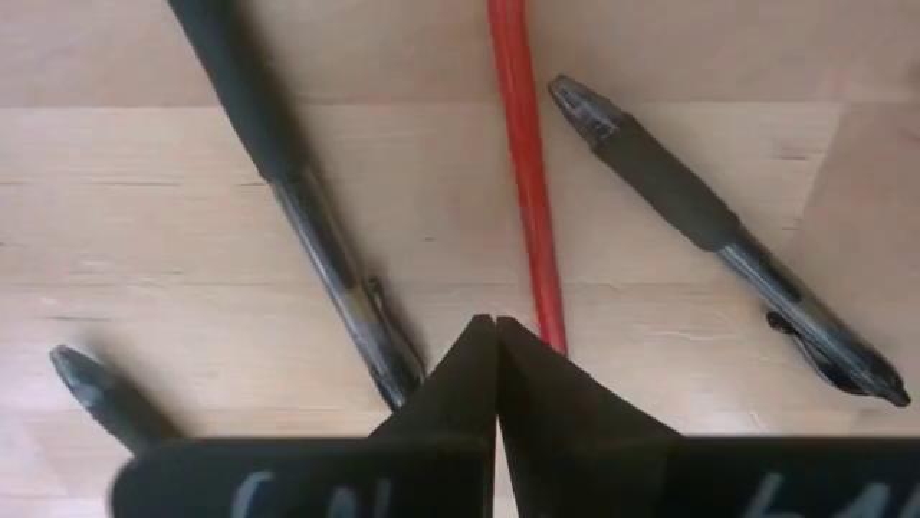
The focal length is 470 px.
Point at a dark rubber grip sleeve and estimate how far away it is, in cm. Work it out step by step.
Location: (630, 151)
Opposite edges: (653, 206), (688, 169)
Size in pixels = sqrt((688 - 653)^2 + (206 - 169)^2) = 51 px
Real size: about 1.1 cm
Depth = focal length * real size / size in pixels = 470 * 1.1 / 51 = 10.1 cm
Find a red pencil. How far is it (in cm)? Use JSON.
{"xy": [541, 252], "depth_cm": 11.6}
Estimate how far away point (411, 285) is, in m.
0.126
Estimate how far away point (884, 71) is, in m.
0.096
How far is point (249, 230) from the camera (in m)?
0.119
